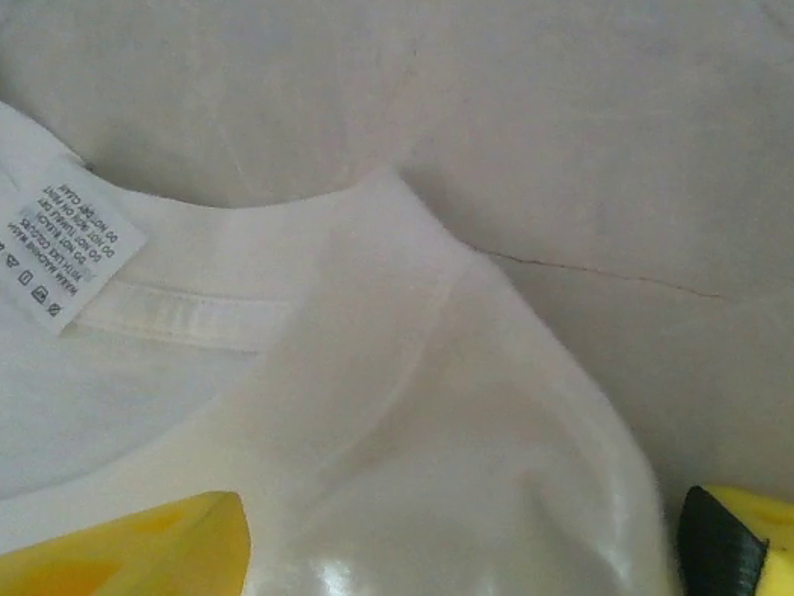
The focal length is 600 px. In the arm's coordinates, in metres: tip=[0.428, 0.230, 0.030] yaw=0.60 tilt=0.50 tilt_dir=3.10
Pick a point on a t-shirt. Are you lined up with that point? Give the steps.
T-shirt: at (433, 448)
Going straight down, the gripper lands at: (466, 518)
Gap right in the picture ≈ -0.008 m
Gap up in the picture ≈ 0.008 m
Picture right, in the arm's axes = (cos(yaw), sin(yaw)) = (cos(0.60), sin(0.60)) = (0.825, 0.565)
Picture up, in the arm's axes = (-sin(yaw), cos(yaw)) = (-0.565, 0.825)
Move = gap right × picture right + gap up × picture up = -0.008 × (0.825, 0.565) + 0.008 × (-0.565, 0.825) = (-0.011, 0.002) m
Goal = tip + move = (0.428, 0.230) + (-0.011, 0.002) = (0.417, 0.232) m
Distance to move = √((-0.011)² + 0.002²) = 0.011 m
Lined up (within 0.02 m)? 0.011 < 0.02, so yes
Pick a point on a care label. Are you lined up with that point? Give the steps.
Care label: at (68, 256)
Going straight down, the gripper lands at: (466, 518)
Gap right in the picture ≈ -0.099 m
Gap up in the picture ≈ 0.038 m
Picture right, in the arm's axes = (cos(yaw), sin(yaw)) = (cos(0.60), sin(0.60)) = (0.825, 0.565)
Picture up, in the arm's axes = (-sin(yaw), cos(yaw)) = (-0.565, 0.825)
Move = gap right × picture right + gap up × picture up = -0.099 × (0.825, 0.565) + 0.038 × (-0.565, 0.825) = (-0.103, -0.025) m
Goal = tip + move = (0.428, 0.230) + (-0.103, -0.025) = (0.325, 0.205) m
Distance to move = √((-0.103)² + (-0.025)²) = 0.106 m
Lined up (within 0.02 m)? 0.106 ≥ 0.02, so no
